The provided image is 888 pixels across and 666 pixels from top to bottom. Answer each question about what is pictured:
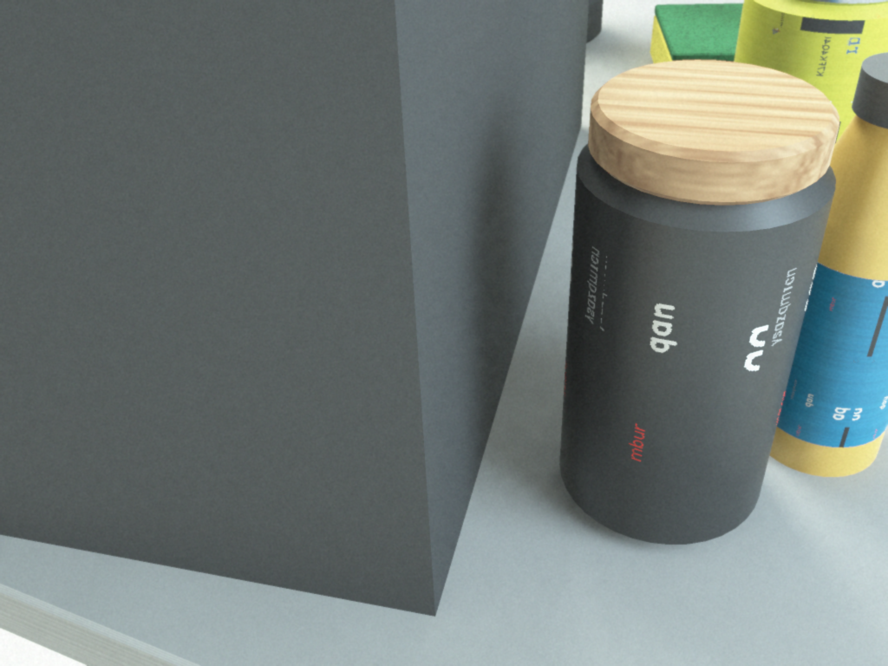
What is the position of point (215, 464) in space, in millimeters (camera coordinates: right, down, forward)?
(-68, 39, 275)

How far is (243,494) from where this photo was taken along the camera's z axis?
28.0cm

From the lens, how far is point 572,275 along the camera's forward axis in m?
0.281

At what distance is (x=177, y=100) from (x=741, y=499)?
0.703 ft

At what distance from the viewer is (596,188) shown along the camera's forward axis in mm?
252

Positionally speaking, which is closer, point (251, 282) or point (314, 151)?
point (314, 151)

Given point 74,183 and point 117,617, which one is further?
point 117,617

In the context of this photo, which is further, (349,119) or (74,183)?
(74,183)

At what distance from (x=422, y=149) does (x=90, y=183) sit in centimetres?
8.2

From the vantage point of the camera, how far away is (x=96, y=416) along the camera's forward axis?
27.5 centimetres

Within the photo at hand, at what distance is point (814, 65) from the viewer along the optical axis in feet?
1.516

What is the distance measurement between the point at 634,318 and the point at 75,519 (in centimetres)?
19.8

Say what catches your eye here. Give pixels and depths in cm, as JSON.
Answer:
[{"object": "jar", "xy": [688, 290], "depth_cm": 24.5}]

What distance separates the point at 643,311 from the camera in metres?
0.255

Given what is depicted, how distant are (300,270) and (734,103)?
0.411ft

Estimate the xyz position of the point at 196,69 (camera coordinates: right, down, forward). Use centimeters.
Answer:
(-5.3, -5.6, 19.7)

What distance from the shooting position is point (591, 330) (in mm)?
275

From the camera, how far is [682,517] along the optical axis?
0.977ft
